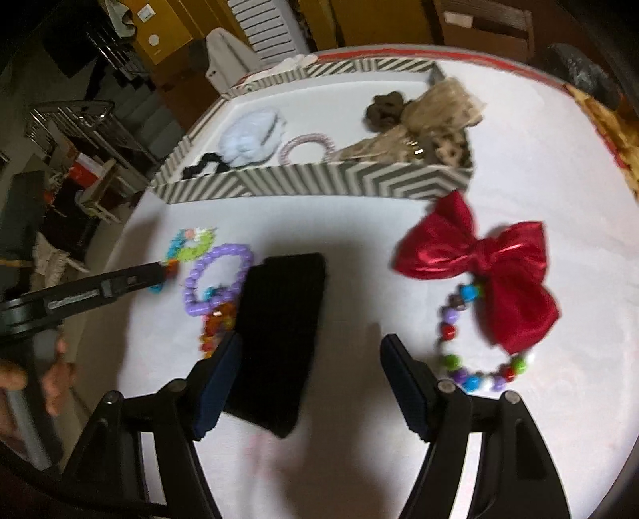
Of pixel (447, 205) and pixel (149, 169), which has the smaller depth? In the depth comparison of pixel (447, 205) and pixel (149, 169), the closer one is pixel (447, 205).
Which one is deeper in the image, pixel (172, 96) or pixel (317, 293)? Measured from the camera, the farther of pixel (317, 293) and pixel (172, 96) is pixel (172, 96).
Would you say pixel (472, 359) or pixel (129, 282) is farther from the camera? In terms of distance to the camera, between pixel (472, 359) and pixel (129, 282) the larger belongs to pixel (129, 282).
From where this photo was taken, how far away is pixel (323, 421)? From where the picture was taken, pixel (323, 421) is about 12.6 centimetres away.
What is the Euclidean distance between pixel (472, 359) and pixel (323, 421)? The actual distance between pixel (472, 359) and pixel (323, 421) is close to 9.5 centimetres.
